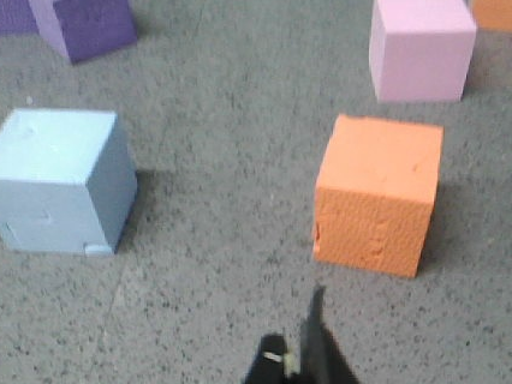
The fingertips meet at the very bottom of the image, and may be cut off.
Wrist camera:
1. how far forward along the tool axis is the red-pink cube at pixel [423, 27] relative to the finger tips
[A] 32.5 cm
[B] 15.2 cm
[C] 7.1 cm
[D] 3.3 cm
A
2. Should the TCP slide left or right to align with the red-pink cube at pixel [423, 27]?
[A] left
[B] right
B
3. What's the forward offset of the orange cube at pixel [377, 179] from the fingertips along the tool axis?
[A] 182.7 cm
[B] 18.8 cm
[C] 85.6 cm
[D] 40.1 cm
B
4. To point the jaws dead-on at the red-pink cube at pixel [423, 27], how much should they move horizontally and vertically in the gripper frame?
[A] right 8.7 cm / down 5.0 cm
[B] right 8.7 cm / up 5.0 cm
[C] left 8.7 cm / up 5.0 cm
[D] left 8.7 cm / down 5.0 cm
B
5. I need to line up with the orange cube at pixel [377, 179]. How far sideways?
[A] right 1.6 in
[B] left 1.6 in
A
